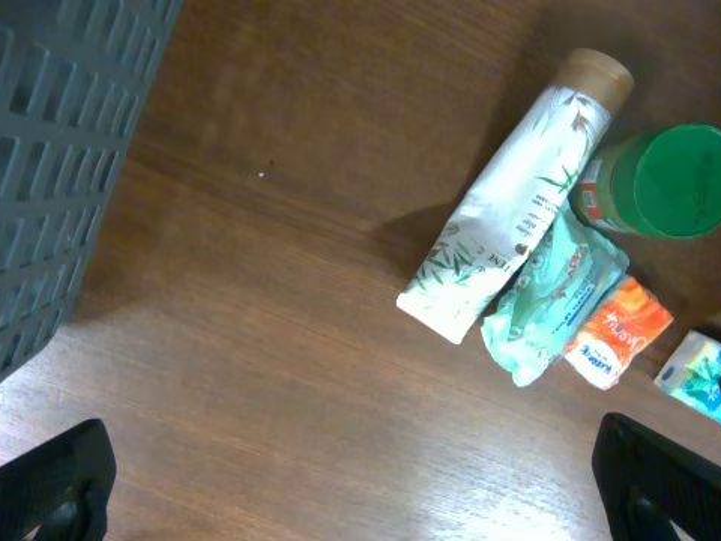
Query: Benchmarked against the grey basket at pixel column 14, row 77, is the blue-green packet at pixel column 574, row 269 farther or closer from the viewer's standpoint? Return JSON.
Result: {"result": "farther"}
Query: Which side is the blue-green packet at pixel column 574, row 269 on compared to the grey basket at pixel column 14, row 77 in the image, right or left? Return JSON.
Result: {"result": "right"}
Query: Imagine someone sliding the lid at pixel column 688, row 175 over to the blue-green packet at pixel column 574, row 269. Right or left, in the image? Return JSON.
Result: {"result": "left"}
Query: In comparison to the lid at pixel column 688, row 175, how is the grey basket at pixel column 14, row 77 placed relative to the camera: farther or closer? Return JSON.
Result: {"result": "closer"}
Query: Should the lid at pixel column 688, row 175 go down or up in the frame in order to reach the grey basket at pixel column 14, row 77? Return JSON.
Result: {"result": "up"}
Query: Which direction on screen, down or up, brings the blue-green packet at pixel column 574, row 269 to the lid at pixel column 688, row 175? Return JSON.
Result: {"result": "up"}
